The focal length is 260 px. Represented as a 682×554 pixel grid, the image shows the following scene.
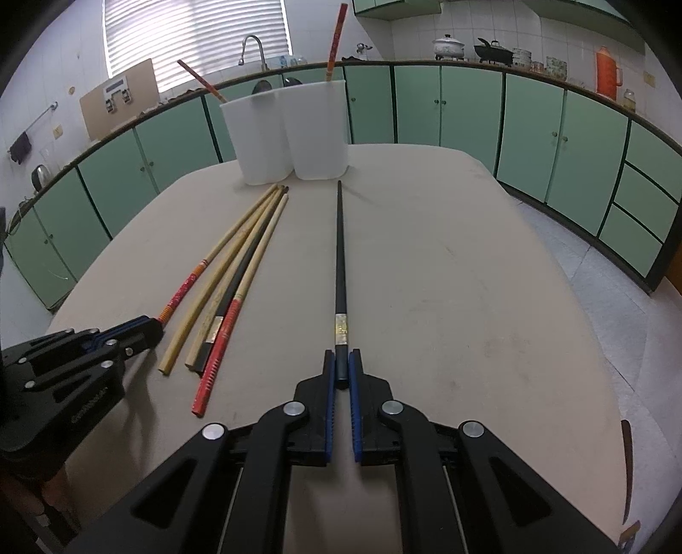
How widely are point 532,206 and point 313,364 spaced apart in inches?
64.21

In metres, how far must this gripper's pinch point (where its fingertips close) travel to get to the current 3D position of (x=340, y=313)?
0.03

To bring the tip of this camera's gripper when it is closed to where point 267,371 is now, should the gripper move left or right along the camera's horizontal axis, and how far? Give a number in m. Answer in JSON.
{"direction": "left", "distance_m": 0.040}

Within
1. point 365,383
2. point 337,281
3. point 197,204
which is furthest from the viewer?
point 197,204

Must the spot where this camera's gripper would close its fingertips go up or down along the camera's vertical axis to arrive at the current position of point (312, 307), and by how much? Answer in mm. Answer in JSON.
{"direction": "up", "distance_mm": 26}

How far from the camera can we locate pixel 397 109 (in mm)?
1689

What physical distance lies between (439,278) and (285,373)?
11.2 centimetres

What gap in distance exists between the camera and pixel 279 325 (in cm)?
15.1

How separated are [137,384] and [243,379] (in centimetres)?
8.4

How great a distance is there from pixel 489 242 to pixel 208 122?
161.1cm

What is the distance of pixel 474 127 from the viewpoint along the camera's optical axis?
1234mm

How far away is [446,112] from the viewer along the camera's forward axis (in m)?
1.34

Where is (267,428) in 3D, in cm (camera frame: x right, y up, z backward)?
(-2.2, -4.0, -6.6)

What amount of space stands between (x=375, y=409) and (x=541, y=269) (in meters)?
0.17

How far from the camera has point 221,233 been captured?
239 millimetres

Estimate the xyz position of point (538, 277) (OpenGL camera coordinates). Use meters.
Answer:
(0.145, 0.010, -0.151)

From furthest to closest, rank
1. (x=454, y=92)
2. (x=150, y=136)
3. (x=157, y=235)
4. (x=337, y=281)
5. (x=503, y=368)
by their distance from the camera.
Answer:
(x=454, y=92)
(x=150, y=136)
(x=157, y=235)
(x=337, y=281)
(x=503, y=368)

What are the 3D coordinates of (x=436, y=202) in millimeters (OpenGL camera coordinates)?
(93, 87, -235)

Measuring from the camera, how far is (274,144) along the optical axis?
0.28 meters

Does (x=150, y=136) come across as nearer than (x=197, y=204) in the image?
No

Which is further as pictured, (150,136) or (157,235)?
(150,136)

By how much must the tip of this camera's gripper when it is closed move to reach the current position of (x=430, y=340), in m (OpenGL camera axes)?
(0.046, 0.010, -0.003)

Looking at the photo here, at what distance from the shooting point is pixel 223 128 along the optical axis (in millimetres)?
1221

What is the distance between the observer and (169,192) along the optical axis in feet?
1.31

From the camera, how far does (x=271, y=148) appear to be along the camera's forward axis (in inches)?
11.12

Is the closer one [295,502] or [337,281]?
[295,502]
